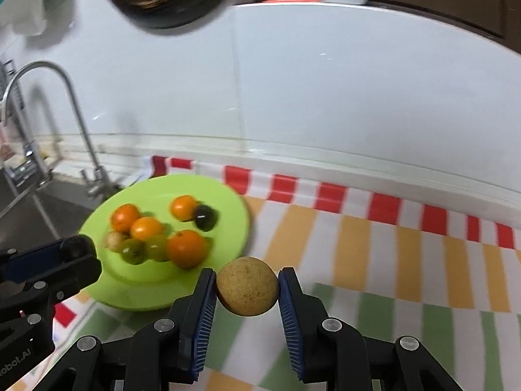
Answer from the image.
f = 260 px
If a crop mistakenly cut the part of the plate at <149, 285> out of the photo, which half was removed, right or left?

left

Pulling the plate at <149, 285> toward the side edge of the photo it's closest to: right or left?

left

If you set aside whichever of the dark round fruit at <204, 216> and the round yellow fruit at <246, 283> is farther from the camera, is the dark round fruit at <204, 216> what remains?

no

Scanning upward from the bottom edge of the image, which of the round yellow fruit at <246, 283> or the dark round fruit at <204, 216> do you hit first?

the round yellow fruit

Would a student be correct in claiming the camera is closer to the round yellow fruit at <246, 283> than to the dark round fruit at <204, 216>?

yes

